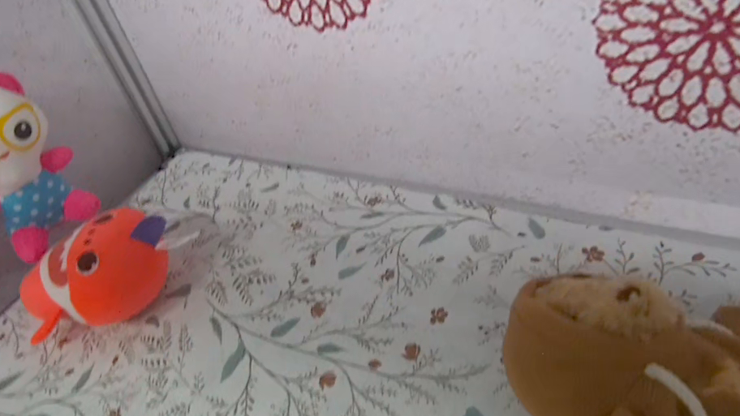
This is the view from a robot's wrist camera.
Question: If the orange plush fish had to be moved to sit on the centre marker, should it go right or left?
Answer: right

Question: If the orange plush fish gets towed away from the middle of the image, which side goes last, left or right?
Answer: right

